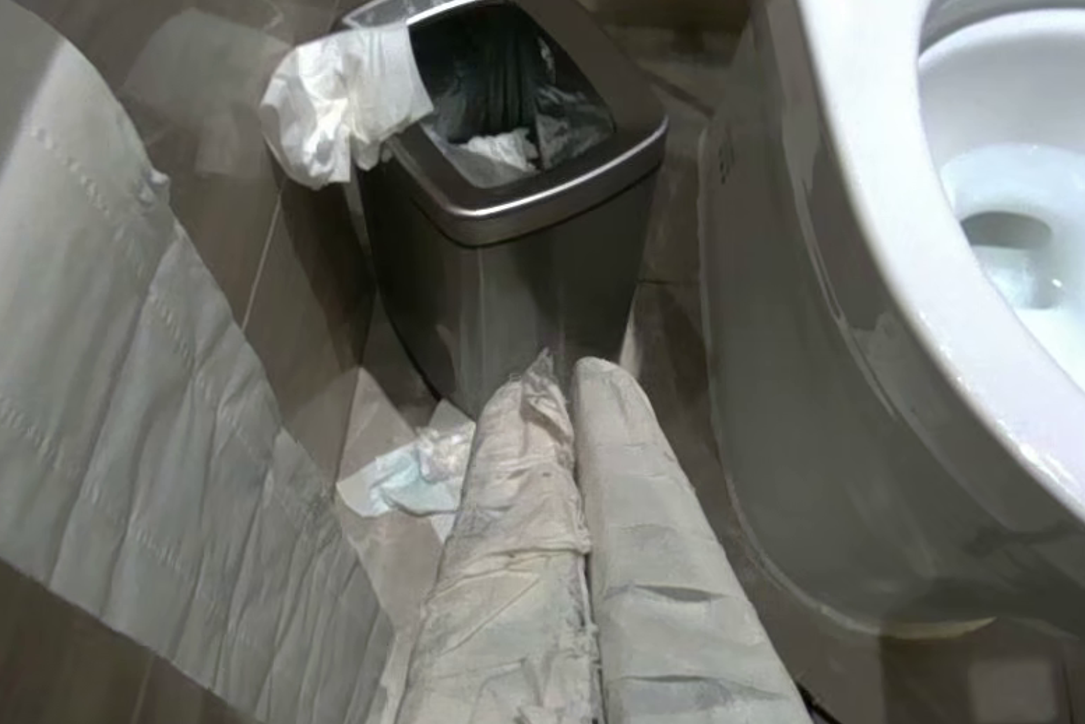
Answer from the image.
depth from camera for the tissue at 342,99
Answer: approximately 60.8 cm
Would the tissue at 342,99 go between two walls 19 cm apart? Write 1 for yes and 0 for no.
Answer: 1
